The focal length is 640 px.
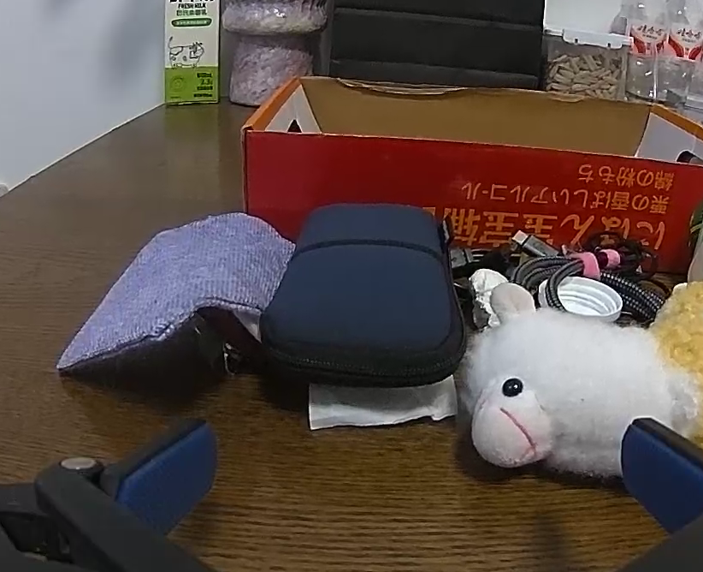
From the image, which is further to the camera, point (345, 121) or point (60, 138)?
point (60, 138)

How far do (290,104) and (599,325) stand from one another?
336mm

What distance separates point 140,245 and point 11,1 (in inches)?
30.53

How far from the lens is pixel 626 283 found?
1.026ft

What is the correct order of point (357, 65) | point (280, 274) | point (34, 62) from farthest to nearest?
point (34, 62), point (357, 65), point (280, 274)

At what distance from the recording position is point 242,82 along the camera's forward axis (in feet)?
2.600

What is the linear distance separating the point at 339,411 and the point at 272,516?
0.168 feet

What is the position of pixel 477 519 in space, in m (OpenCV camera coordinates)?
(0.040, 0.076, 0.195)

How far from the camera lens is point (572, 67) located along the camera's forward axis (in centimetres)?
73.2

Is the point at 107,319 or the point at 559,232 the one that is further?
the point at 559,232

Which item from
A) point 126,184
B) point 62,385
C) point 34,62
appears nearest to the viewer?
point 62,385

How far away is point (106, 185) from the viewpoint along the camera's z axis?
0.493m

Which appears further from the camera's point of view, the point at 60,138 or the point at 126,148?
the point at 60,138

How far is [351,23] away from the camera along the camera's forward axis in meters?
0.739

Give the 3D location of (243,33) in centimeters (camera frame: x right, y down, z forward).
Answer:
(-14.2, -31.5, 75.6)

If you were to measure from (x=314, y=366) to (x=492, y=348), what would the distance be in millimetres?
61

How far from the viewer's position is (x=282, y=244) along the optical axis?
0.321 meters

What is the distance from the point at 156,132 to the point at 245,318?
483 mm

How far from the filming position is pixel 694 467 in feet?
0.340

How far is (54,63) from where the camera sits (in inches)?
35.65

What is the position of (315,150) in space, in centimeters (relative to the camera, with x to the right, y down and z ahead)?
(-2.0, -7.3, 34.1)

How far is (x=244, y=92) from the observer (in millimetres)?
796

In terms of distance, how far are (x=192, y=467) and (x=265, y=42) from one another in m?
0.716
